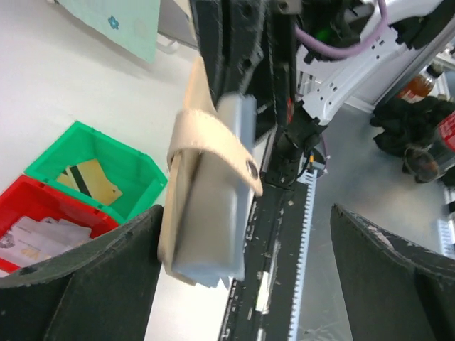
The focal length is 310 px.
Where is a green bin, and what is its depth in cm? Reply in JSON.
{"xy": [82, 145], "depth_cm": 54.0}
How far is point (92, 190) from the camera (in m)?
0.535
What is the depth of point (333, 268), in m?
0.610
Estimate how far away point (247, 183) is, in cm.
14.0
